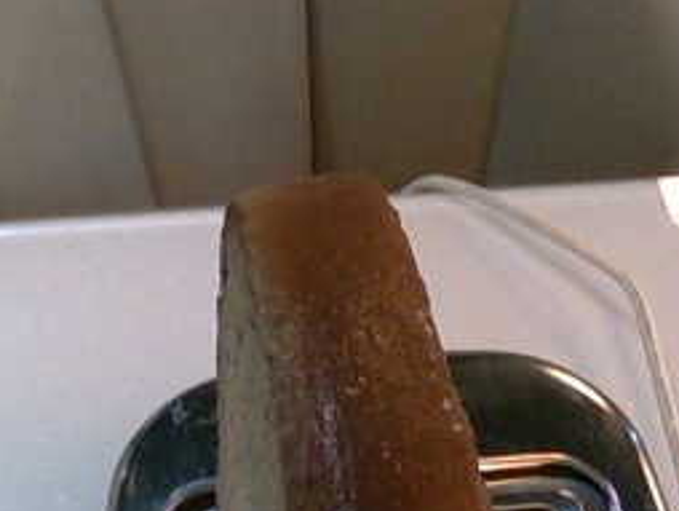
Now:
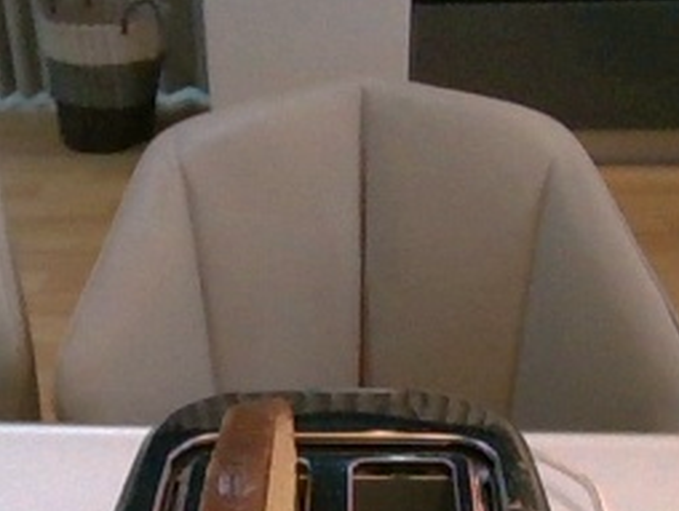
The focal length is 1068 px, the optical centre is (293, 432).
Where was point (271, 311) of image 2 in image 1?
[195, 20]
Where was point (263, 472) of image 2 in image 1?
out of view
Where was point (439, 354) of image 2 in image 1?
[411, 55]
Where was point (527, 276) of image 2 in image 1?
out of view
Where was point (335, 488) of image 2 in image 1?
out of view
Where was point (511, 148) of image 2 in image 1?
out of view
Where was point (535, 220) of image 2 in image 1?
out of view
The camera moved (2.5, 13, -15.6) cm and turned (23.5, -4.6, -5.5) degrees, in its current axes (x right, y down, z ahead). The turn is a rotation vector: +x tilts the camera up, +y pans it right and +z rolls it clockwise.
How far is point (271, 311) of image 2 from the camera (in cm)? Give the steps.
Same point in image 1: (195, 20)
Lens distortion: small
With the camera's turn undone = (195, 20) rotated by (-23.5, 4.6, 5.5) degrees = (303, 474)
Disparity in y = 474 − 311 = 163 px
Pixels from centre = 474 − 432 = 42 px
Depth = (focal length × move down − pixels from centre × move ahead) ÷ disparity = (1068 × 13 − 42 × (-15.6)) ÷ 163 = (13884 − (-655.2)) ÷ 163 = 14539.2 ÷ 163 = 89.2 cm
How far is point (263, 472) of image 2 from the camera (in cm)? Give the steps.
Same point in image 1: out of view, so can't triangulate
Depth ≈ 31.3 cm
